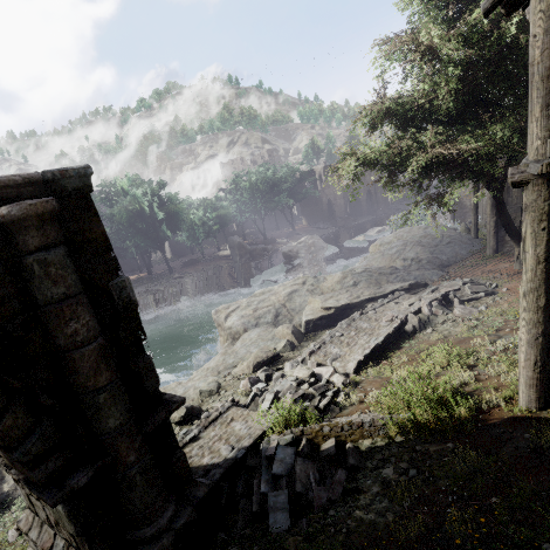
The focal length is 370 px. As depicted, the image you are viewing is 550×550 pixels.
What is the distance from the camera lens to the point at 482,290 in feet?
51.9

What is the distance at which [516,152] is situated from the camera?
13661 mm

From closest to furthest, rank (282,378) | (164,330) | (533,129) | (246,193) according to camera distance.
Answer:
(533,129) < (282,378) < (164,330) < (246,193)

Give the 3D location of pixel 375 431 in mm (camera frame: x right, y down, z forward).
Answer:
(1977, 3135, 7432)

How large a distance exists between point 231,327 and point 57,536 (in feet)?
46.2

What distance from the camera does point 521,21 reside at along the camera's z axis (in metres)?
13.5

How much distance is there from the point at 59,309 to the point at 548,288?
23.2ft

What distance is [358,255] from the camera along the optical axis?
47.1 meters

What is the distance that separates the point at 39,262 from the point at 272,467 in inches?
213

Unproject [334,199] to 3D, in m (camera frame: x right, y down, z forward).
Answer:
(10.89, -14.00, 73.66)

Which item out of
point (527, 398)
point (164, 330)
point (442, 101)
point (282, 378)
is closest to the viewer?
point (527, 398)

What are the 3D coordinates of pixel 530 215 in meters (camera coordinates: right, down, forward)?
(3.81, -0.85, 6.08)

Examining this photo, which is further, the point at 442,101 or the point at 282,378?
the point at 442,101

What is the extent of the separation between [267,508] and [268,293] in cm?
1544

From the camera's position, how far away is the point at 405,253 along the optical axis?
81.8ft

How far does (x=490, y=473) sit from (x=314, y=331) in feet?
36.7

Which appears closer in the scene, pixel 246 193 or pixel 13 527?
pixel 13 527

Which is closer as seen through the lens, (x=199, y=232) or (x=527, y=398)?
(x=527, y=398)

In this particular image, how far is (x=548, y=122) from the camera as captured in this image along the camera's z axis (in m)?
5.71

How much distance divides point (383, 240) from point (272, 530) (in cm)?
2763

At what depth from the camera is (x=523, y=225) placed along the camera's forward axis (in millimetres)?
6214

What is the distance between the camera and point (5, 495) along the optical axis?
10.1 metres

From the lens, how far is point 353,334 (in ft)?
43.1
